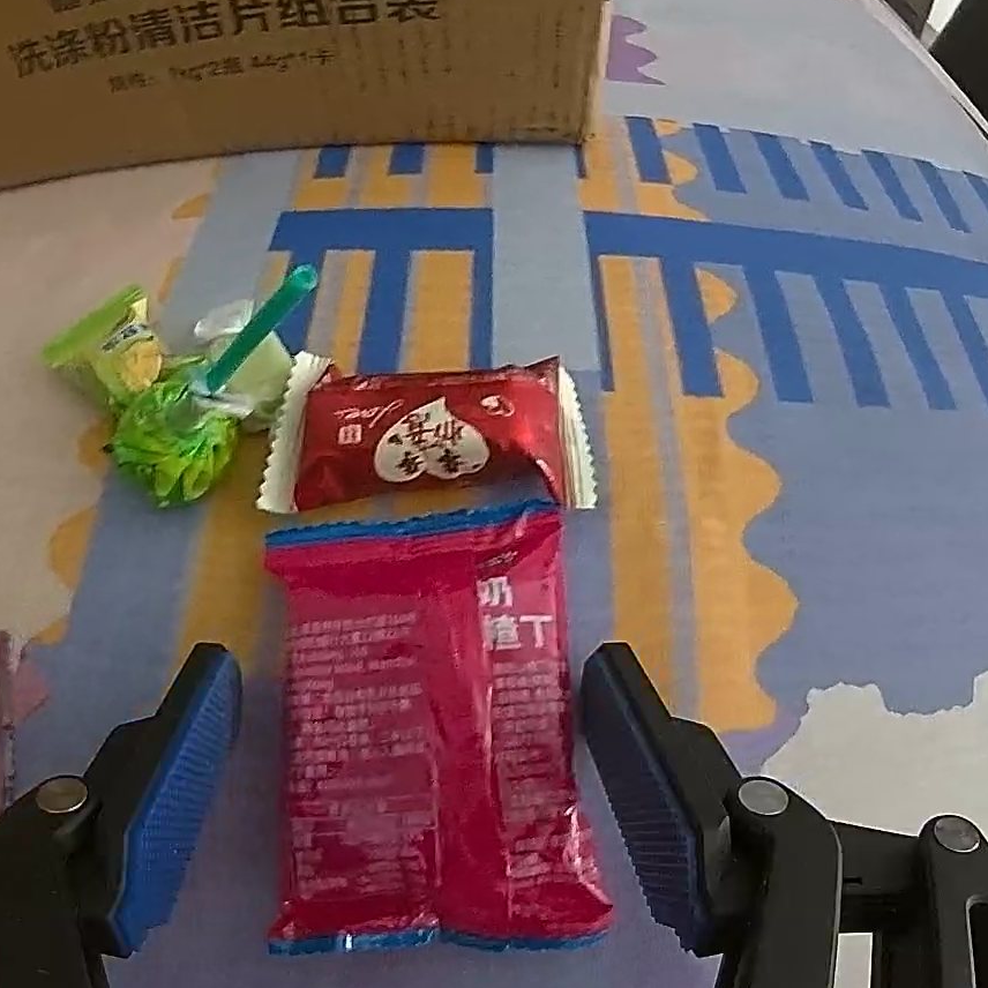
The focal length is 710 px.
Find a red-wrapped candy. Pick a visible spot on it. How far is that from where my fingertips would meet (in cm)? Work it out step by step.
Where the fingertips would meet: at (417, 661), depth ~ 12.9 cm
Red-wrapped candy: at (352, 434), depth ~ 13.4 cm
Forward = object depth - fingertip depth = 13.4 - 12.9 = 0.5 cm
Right of the fingertips ~ -1.2 cm
Down from the fingertips ~ -4.2 cm
Straight-line distance = sqrt(forward**2 + right**2 + down**2) = sqrt(0.5**2 + (-1.2)**2 + (-4.2)**2) = 4.4 cm
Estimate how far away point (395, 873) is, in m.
0.098
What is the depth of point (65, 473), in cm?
15.7
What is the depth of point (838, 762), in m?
0.110
